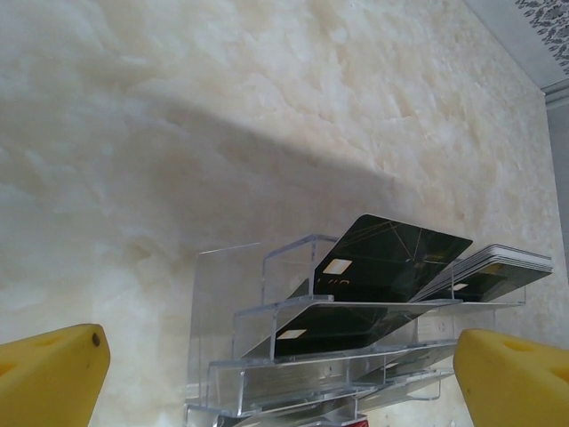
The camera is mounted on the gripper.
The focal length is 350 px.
Along the tool axis, the tray at [222, 356] sits beyond the tool tip by 75 mm.
The horizontal and vertical correction to target the tray at [222, 356] is 34 mm left and 88 mm down.
Counting only the direction the gripper points, the cards at [391, 258] is ahead of the jaw tips by 55 mm.
For the fingers to line up with the cards at [391, 258], the hand should shift 46 mm right.
